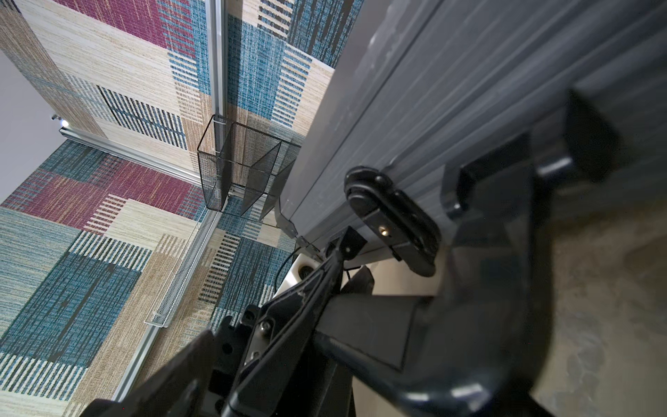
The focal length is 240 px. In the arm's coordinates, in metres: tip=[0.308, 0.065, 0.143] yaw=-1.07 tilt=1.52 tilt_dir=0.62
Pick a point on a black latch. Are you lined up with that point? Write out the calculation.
Black latch: pixel (383, 206)
Spot straight below the gripper: (342, 343)
Error right in the picture ≈ 0.043 m
Error up in the picture ≈ 0.037 m
Picture right, in the arm's axes = (cos(yaw), sin(yaw)) = (cos(-1.07), sin(-1.07)) = (0.480, -0.877)
Picture up, in the arm's axes = (-sin(yaw), cos(yaw)) = (0.877, 0.480)
Move = error right · picture right + error up · picture up = 0.043 · (0.480, -0.877) + 0.037 · (0.877, 0.480) = (0.053, -0.020) m
New position = tip + move = (0.308, 0.065) + (0.053, -0.020) = (0.361, 0.045) m
Distance to move = √(0.053² + (-0.020)²) = 0.057 m
Lined up (within 0.02 m)? 0.057 ≥ 0.02, so no
